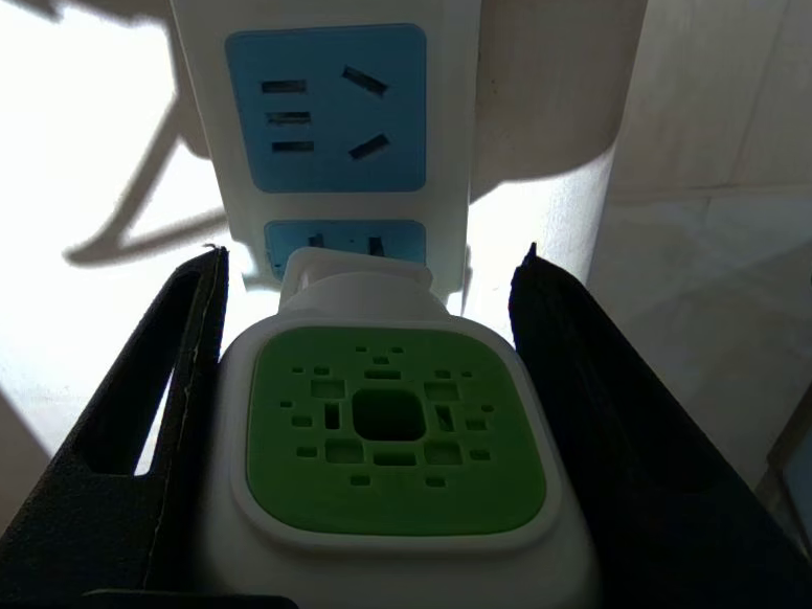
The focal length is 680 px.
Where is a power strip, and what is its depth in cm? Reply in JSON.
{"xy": [330, 53], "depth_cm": 11.3}
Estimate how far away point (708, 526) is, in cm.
7.4
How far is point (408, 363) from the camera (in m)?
0.09
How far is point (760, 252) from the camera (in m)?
1.13
